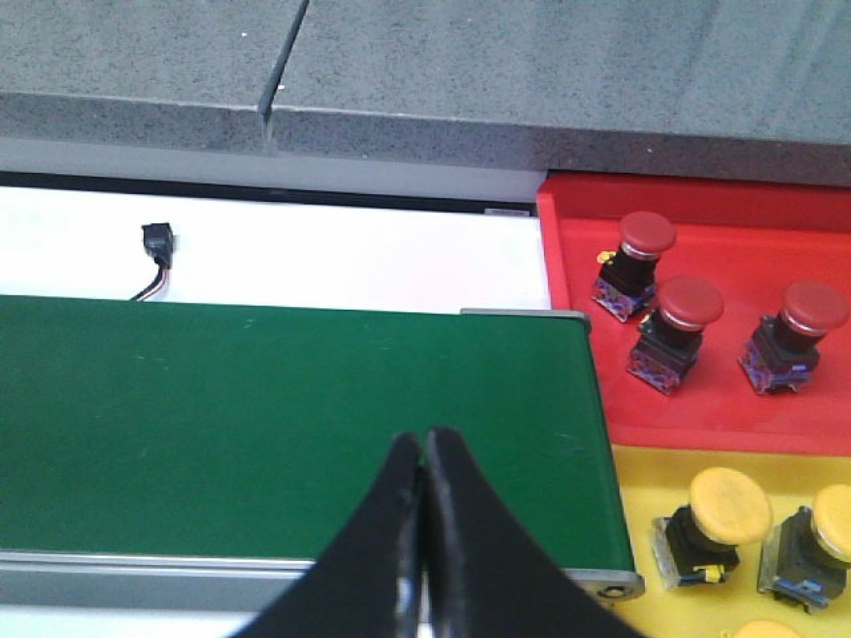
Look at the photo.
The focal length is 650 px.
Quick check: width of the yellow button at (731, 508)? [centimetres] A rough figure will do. 4 cm.
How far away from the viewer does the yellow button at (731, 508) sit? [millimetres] 305 mm.
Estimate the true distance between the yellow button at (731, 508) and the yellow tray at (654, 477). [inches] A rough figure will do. 3 in.
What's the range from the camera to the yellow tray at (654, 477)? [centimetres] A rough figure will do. 39 cm.
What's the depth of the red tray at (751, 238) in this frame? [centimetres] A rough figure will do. 54 cm.
